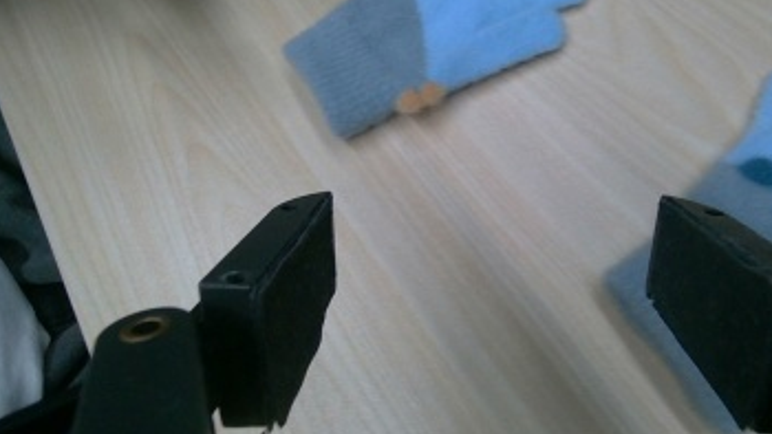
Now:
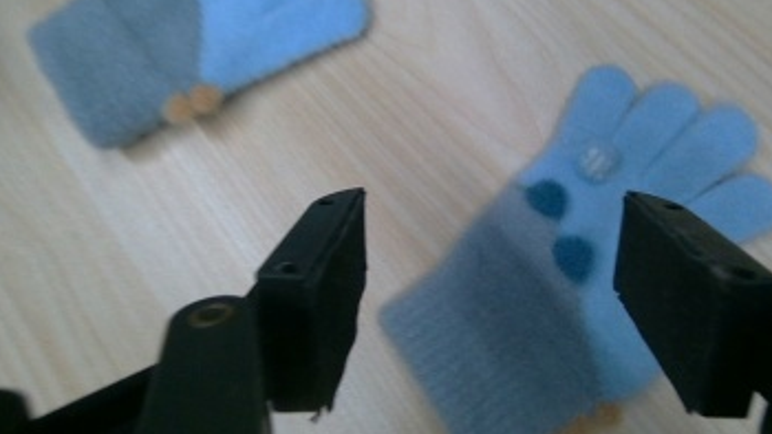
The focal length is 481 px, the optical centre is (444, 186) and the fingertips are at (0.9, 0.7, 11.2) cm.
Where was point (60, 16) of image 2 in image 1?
[312, 31]
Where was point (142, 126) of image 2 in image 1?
[375, 117]
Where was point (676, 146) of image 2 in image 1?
out of view
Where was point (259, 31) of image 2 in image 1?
[473, 43]
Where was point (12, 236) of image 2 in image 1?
[249, 212]
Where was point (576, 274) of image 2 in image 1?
out of view
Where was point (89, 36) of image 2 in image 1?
[335, 46]
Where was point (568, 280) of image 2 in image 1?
out of view
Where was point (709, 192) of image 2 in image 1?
out of view
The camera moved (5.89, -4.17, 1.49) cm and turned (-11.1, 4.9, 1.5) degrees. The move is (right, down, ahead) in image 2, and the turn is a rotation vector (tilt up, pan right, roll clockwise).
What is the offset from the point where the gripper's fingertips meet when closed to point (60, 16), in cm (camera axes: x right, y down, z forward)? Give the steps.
Match in image 1: (312, 31)
Lens distortion: small
Without the rotation = (312, 31) rotated by (11.1, -4.9, -1.5) degrees = (247, -82)
Parallax in x = 247 - 60 = 187 px
Pixels from centre = 247 - 444 = -197 px
Depth = (focal length * move right - pixels from centre * move ahead) / parallax = (481 * 5.89 - (-197) * 1.49) / 187 = (2833.09 - (-293.53)) / 187 = 3126.62 / 187 = 16.7 cm
Right of the camera ~ -13.5 cm
Down from the camera ~ -6.0 cm
Offset = (right, down, depth) - fingertips = (-13.5, -6.0, 16.7) - (0.9, 0.7, 11.2) = (-14.4, -6.7, 5.5) cm
Between the fingers? no
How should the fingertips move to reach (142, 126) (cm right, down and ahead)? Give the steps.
Match in image 1: (375, 117)
Lens distortion: small
Without the rotation = (375, 117) rotated by (11.1, -4.9, -1.5) degrees = (325, 18)
Parallax in x = 325 - 142 = 183 px
Pixels from centre = 325 - 444 = -119 px
Depth = (focal length * move right - pixels from centre * move ahead) / parallax = (481 * 5.89 - (-119) * 1.49) / 183 = (2833.09 - (-177.31)) / 183 = 3010.4 / 183 = 16.5 cm
Right of the camera = (x - centre x) * depth / focal length = (142 - 444) * 16.5 / 481 = -10.4 cm
Down from the camera = (y - centre y) * depth / focal length = (126 - 186) * 16.5 / 481 = -2.1 cm
Offset = (right, down, depth) - fingertips = (-10.4, -2.1, 16.5) - (0.9, 0.7, 11.2) = (-11.3, -2.8, 5.3) cm
Between the fingers? no
